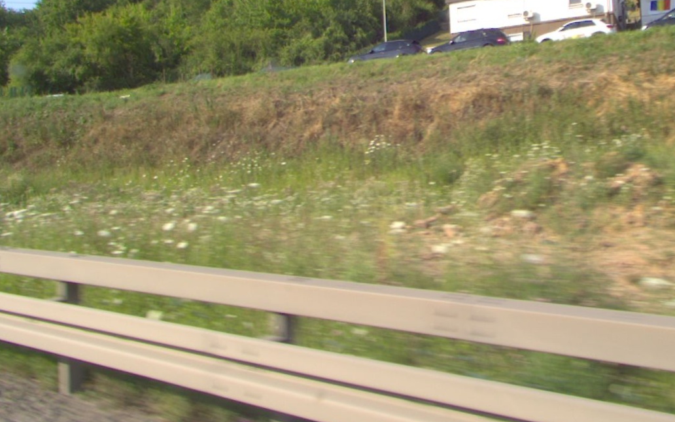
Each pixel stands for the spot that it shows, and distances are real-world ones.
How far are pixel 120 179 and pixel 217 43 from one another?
35.6 metres

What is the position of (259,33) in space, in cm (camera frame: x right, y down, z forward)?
(-684, -1531, 5773)

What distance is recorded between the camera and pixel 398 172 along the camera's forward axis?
2063cm

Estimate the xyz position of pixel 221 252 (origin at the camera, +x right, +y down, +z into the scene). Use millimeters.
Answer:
(-1382, 478, 8077)

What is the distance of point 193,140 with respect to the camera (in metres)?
29.6

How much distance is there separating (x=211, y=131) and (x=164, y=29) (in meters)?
41.6

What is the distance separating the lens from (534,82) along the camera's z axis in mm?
24251

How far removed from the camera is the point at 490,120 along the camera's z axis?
900 inches

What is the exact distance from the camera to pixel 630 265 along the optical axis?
755 centimetres

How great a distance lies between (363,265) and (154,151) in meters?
25.3

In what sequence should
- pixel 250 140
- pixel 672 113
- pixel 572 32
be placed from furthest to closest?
pixel 572 32 → pixel 250 140 → pixel 672 113

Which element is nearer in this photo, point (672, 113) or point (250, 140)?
point (672, 113)

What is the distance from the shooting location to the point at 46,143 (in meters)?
32.9

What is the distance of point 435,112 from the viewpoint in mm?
23886

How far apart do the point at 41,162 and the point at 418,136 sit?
18.5 meters

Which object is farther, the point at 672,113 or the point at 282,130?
the point at 282,130

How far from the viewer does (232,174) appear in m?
24.9

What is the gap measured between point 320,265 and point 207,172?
19431 millimetres

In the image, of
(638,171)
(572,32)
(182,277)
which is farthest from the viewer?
(572,32)

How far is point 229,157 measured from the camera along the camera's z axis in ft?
90.8

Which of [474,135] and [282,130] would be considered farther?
[282,130]

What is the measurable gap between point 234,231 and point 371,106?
748 inches

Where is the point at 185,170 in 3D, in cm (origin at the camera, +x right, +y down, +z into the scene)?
(-595, -158, 2630)
